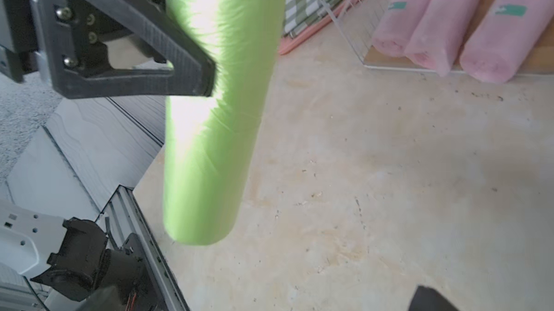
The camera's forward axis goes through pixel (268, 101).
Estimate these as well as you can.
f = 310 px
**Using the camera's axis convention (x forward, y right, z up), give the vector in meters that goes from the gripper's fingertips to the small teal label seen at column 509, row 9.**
(0.162, 0.200, 0.134)

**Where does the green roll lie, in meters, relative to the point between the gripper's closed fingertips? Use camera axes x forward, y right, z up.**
(0.019, -0.016, 0.089)

